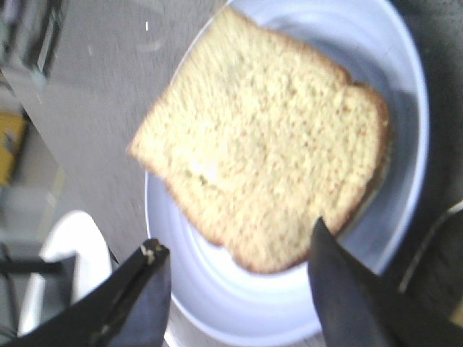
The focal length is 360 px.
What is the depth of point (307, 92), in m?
0.16
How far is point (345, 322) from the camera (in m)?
0.08
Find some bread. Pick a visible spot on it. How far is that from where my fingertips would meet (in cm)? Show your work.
Where the fingertips would meet: pixel (238, 262), depth ≈ 11.7 cm
Bread: pixel (262, 139), depth ≈ 16.6 cm
Forward = object depth − fingertip depth = 16.6 − 11.7 = 4.9 cm
Right of the fingertips ≈ 1.3 cm
Down from the fingertips ≈ -4.4 cm
Distance = √(forward² + right² + down²) = √(4.9² + 1.3² + (-4.4)²) = 6.7 cm
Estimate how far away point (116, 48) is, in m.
0.50
